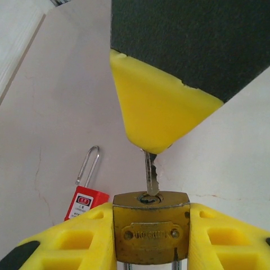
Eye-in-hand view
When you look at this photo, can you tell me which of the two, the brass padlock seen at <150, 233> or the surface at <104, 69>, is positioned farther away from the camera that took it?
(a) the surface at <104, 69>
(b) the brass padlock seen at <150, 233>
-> a
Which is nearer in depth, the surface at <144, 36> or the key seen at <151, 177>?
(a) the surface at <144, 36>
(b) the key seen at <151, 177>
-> a
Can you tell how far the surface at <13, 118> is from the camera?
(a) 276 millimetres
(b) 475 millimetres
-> b
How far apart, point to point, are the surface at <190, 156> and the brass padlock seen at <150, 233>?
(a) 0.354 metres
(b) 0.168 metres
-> b
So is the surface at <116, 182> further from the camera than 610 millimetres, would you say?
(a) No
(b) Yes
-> a
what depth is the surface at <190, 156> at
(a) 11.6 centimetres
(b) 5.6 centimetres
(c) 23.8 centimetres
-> c
